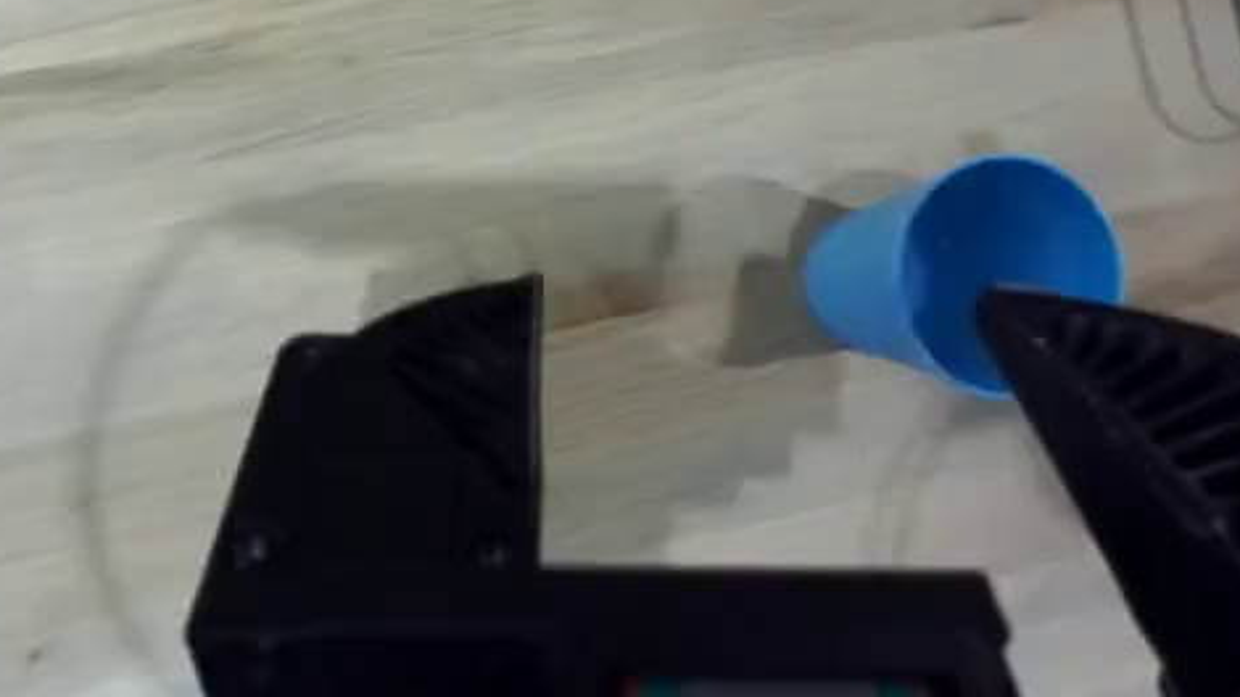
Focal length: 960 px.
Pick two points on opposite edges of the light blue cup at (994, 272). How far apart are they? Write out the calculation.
Actual size ≈ 10.2 cm
Endpoints: (842, 342), (1109, 221)
Size in pixels = sqrt((1109 - 842)^2 + (342 - 221)^2) = 293 px
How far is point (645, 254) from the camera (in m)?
0.389
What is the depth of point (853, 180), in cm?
40.1
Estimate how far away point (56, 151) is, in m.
0.366
